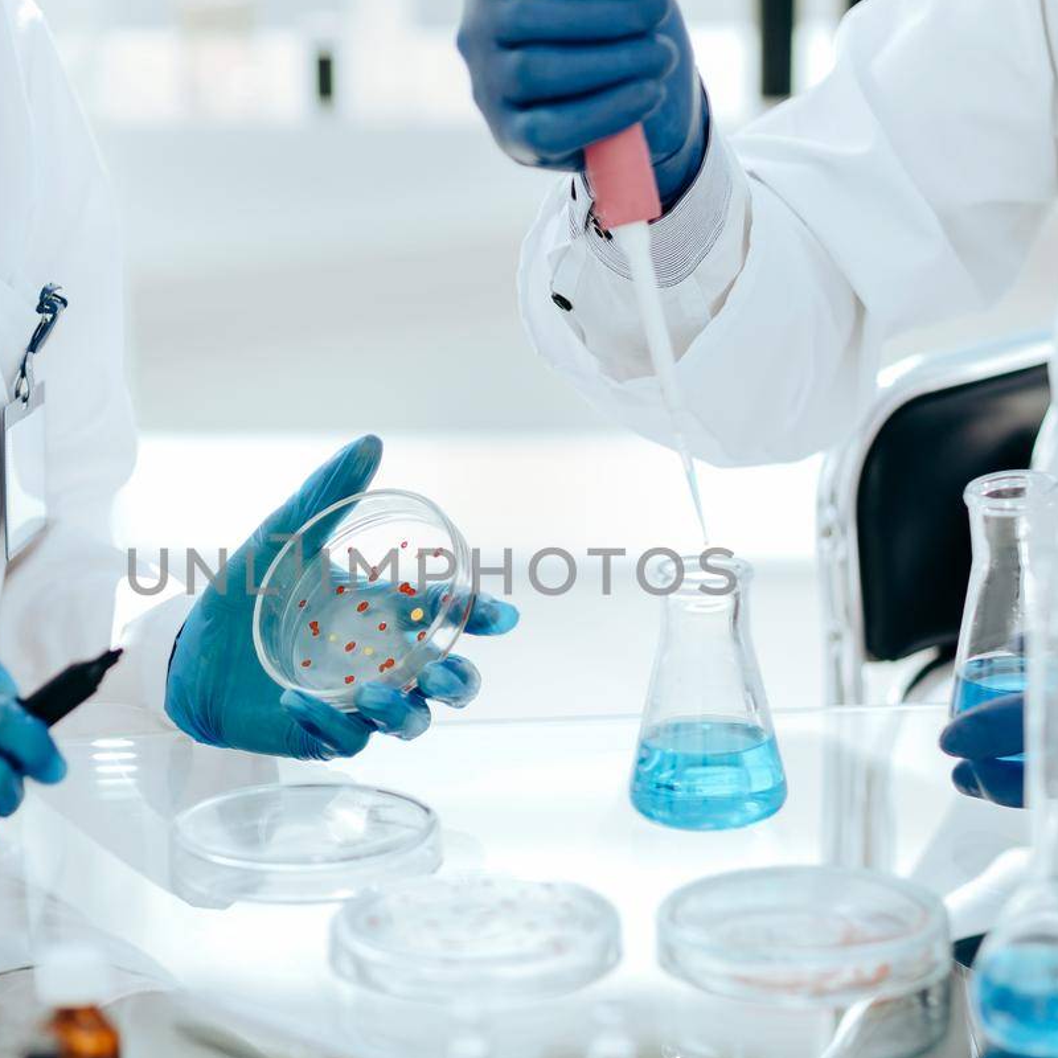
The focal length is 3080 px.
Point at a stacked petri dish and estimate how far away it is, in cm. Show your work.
Position in the image: (807, 970)
Opposite edges: (659, 960), (948, 975)
Span in the image = √((948 − 659)² + (975 − 960)²) = 289 px
Physical span ≈ 9.9 cm
Depth = focal length × physical span / span in the image = 3080 × 9.9 / 289 = 105.5 cm
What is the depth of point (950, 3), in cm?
153.0
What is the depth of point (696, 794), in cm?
124.0
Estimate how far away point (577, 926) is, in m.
1.075
